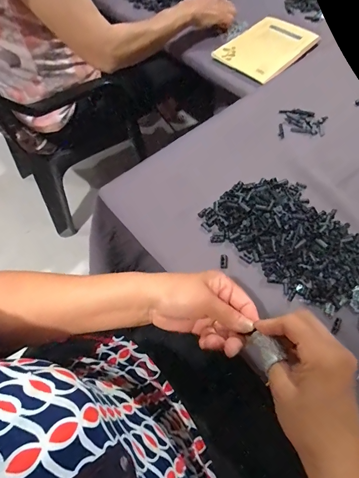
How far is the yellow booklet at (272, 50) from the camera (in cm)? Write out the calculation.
Edge pixels: (211, 56), (319, 36)
Actual span ≈ 24.1 cm
Span in the image = √((319 − 211)² + (56 − 36)²) = 110 px
Focal length ≈ 320 px
Distance = focal length × actual span ÷ span in the image = 320 × 24.1 ÷ 110 = 70.1 cm
